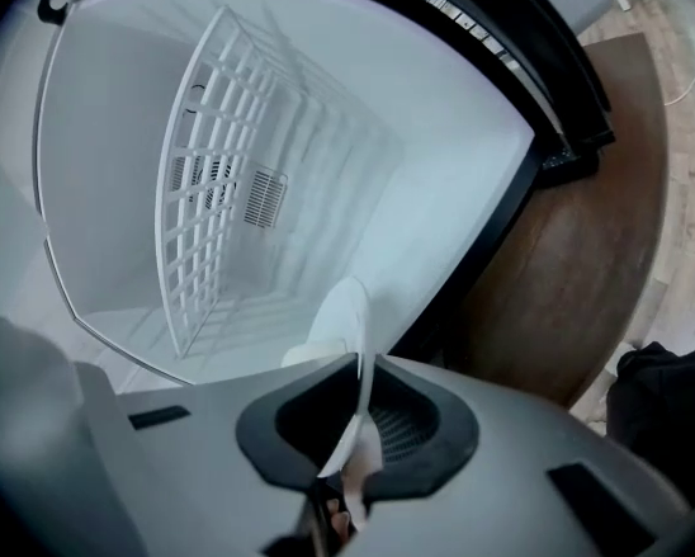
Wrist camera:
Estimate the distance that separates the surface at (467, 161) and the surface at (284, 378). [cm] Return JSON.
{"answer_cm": 18.0}

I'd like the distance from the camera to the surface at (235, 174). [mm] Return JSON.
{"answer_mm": 207}

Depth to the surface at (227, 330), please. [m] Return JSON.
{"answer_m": 0.282}

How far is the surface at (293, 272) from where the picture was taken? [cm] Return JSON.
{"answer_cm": 35.9}

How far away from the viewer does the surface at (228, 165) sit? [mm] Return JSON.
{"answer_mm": 185}

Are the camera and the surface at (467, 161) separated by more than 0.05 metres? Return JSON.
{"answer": true}

